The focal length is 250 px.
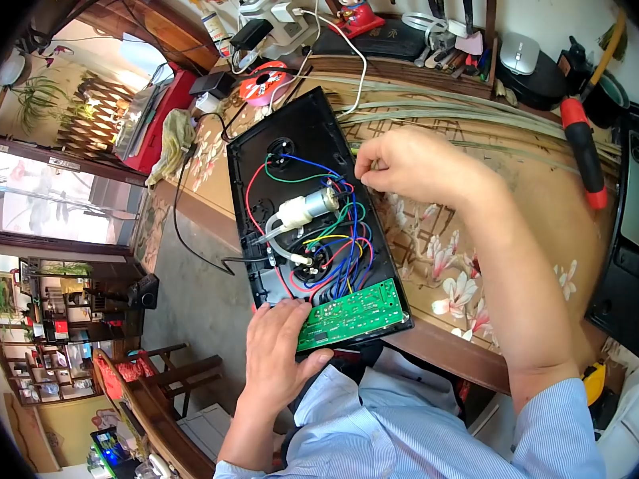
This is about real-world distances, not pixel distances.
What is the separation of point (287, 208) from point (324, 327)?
5.68 inches

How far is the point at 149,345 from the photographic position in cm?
187.1

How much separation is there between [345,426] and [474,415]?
0.850 m

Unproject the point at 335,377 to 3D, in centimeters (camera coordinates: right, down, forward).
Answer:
(3.0, 28.0, 44.4)

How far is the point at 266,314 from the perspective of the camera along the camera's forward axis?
28.4 centimetres

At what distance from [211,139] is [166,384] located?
4.387 feet

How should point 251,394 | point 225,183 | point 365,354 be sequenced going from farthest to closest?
1. point 365,354
2. point 225,183
3. point 251,394

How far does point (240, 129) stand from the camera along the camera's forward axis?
1.420ft

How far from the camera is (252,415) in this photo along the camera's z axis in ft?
0.796

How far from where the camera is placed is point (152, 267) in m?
1.827

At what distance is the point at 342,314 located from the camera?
0.846 feet

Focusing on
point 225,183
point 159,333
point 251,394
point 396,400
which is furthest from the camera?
point 159,333

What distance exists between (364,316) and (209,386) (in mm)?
1509

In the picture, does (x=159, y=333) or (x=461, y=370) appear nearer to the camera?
(x=461, y=370)

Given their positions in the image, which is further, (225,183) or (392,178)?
(225,183)

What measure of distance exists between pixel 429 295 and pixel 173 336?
6.670 feet

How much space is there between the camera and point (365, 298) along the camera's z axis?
25.2 centimetres

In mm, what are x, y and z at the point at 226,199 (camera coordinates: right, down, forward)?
(-171, -73, 427)

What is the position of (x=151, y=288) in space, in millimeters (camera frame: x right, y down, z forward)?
(-1453, 413, 1730)

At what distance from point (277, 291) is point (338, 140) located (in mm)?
222

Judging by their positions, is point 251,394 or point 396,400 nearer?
point 251,394

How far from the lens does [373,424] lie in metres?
0.246

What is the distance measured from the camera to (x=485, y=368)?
0.728 ft
